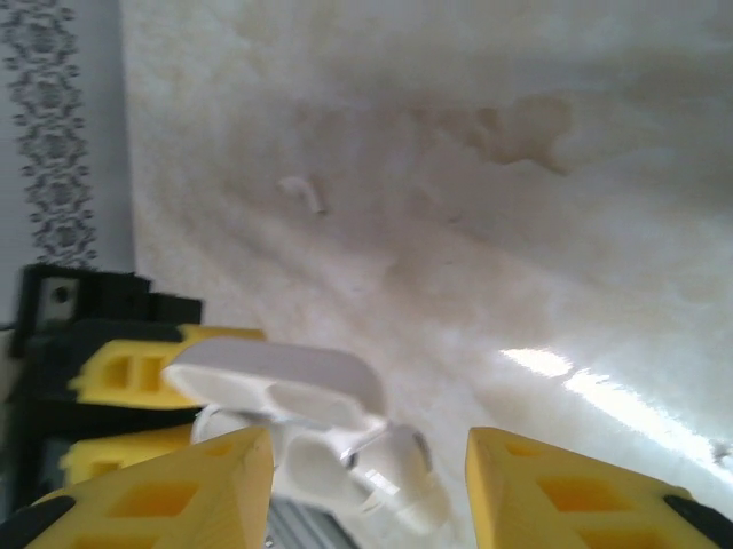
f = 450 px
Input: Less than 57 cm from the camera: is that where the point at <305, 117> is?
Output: yes
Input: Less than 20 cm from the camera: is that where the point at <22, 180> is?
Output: no
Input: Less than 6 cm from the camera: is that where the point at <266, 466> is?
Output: no
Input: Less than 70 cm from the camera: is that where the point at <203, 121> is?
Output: yes
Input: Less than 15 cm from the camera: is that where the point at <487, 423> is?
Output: no
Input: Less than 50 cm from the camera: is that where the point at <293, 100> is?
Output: yes
